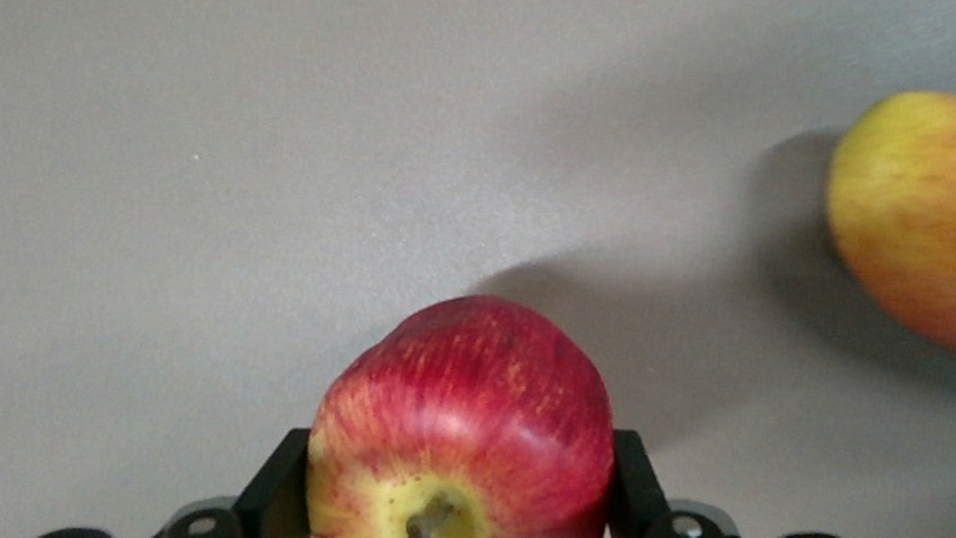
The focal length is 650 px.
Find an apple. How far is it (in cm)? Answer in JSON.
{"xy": [458, 473], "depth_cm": 12.2}
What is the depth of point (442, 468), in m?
0.12
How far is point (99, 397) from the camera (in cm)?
24.5
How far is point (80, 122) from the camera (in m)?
0.24
